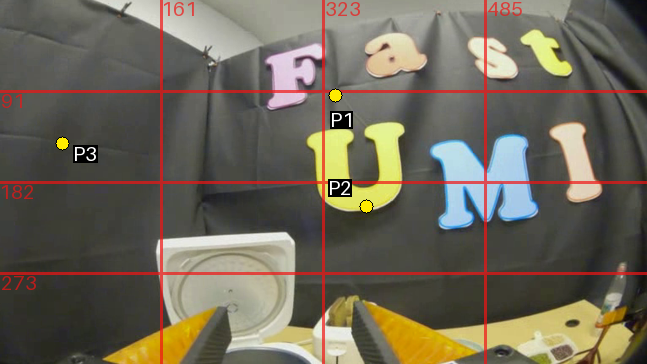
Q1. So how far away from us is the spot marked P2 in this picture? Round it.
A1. 90 centimeters

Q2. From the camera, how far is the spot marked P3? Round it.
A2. 56 centimeters

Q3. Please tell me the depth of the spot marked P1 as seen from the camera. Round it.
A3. 105 centimeters

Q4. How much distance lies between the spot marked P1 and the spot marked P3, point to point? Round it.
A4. 105 centimeters

